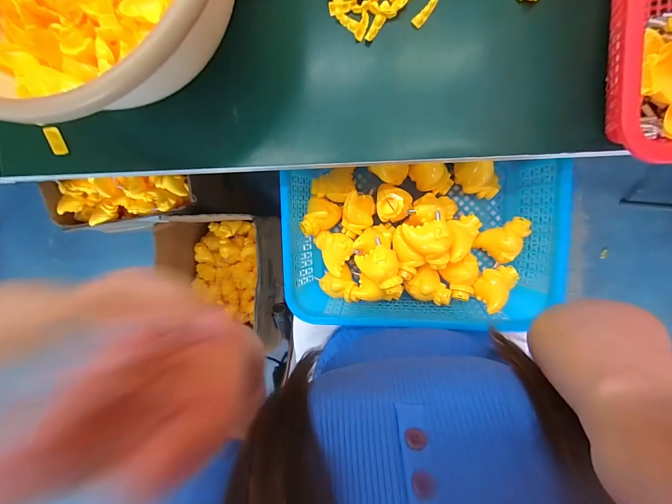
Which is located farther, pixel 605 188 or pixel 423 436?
pixel 605 188

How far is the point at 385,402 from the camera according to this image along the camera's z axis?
21.5 centimetres

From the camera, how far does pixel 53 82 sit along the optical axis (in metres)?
0.268

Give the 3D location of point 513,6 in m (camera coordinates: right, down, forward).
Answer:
(0.184, -0.255, 0.304)

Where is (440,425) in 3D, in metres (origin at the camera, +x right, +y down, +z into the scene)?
(0.069, 0.116, 0.196)

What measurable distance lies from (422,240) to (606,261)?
1.016 metres

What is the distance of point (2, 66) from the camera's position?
0.298m

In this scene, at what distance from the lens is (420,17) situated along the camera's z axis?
30.4 centimetres

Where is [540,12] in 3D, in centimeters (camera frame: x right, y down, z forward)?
(20.7, -24.4, 29.8)

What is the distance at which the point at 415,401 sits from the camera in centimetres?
21.4

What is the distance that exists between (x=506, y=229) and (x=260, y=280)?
1.749 ft

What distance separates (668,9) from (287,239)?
0.455 m

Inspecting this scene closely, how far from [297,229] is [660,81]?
0.410 meters

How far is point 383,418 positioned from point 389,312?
0.759ft

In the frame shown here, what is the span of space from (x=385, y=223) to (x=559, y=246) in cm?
21.9

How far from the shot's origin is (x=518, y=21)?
0.311 metres

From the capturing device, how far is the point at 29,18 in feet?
0.944

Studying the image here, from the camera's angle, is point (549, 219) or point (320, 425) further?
point (549, 219)

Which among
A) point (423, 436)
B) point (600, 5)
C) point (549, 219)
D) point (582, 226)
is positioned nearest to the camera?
point (423, 436)

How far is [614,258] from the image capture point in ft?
3.238

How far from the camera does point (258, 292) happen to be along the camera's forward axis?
2.342ft

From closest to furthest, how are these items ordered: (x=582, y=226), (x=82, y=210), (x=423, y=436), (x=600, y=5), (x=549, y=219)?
(x=423, y=436) → (x=600, y=5) → (x=549, y=219) → (x=82, y=210) → (x=582, y=226)

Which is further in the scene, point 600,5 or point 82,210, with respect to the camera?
point 82,210
